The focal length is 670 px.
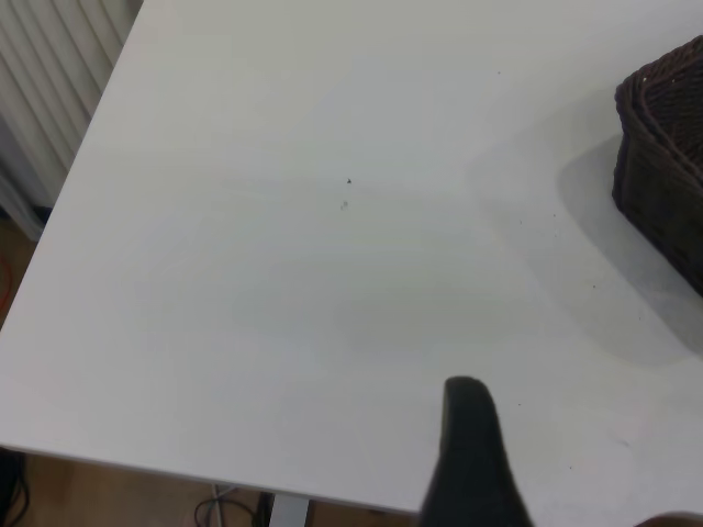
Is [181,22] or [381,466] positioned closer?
[381,466]

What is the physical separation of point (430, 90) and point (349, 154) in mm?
91

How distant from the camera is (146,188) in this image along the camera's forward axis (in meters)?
0.50

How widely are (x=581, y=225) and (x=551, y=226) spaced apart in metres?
0.02

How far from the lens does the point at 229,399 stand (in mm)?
424

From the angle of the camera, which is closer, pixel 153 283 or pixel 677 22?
pixel 153 283

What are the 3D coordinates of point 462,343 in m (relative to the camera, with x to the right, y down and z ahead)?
(0.069, 0.047, 0.445)

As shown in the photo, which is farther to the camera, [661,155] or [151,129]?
[151,129]

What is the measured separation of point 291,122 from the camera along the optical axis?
529mm

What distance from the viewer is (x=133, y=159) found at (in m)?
0.51

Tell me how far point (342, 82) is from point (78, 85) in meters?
0.56

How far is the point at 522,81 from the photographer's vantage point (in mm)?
551

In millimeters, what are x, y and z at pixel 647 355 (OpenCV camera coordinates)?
(189, 55, 446)

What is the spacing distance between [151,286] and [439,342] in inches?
7.86

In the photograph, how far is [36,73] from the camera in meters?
0.90

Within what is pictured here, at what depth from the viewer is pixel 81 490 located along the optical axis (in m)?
1.16

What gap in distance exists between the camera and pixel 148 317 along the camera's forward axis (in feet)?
1.48

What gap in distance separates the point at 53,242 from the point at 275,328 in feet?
0.57

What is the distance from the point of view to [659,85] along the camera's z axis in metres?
0.46

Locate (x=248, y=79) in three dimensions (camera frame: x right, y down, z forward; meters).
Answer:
(-0.089, -0.156, 0.549)

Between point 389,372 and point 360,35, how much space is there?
0.30 meters
